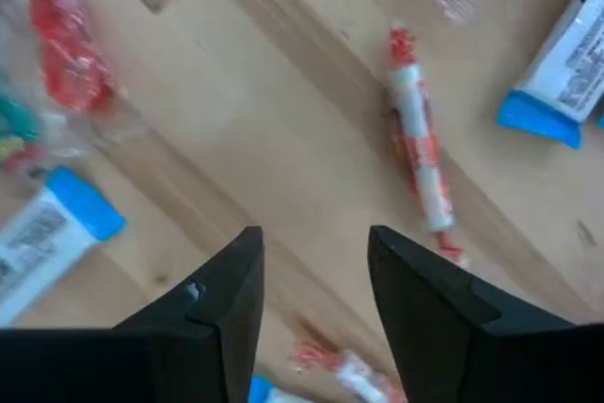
In the wrist camera image, what side-to-side and up-down translation aligns the tool tip with the pink stick near (418, 145) in m? Round it. Right by 0.04 m, up by 0.02 m
Along the approach direction, how far is the pink stick near (418, 145) past the fingertips in m? Round it. 0.05 m
